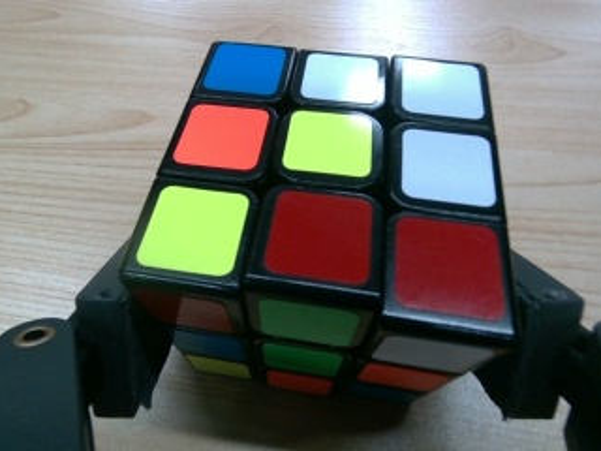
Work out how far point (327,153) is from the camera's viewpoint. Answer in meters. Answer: 0.065
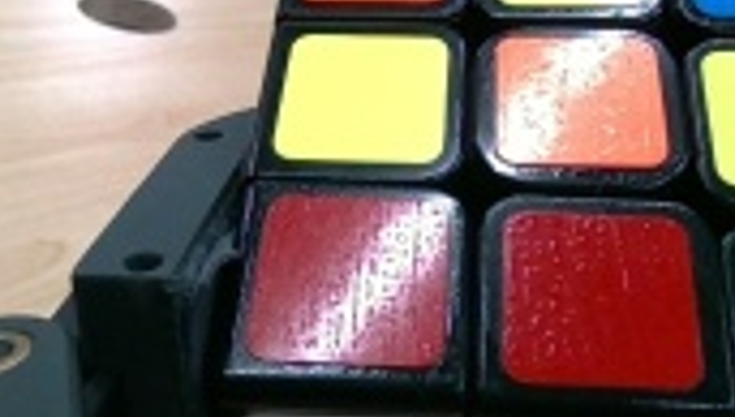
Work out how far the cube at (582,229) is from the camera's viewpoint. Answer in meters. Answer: 0.080
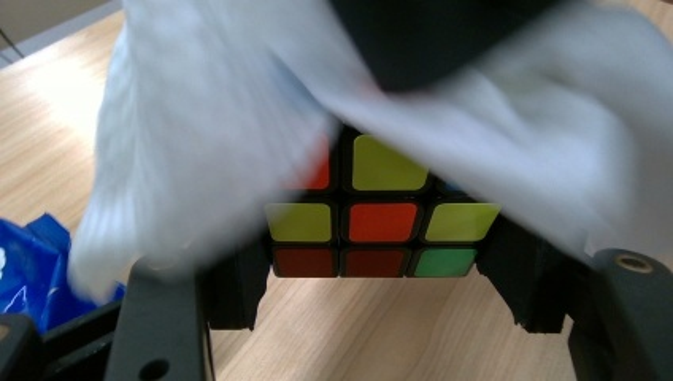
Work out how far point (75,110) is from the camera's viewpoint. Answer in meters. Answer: 0.292
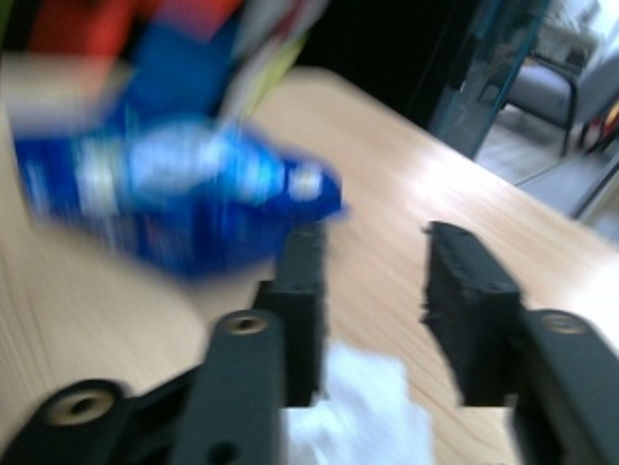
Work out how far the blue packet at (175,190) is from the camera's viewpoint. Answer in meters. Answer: 0.246
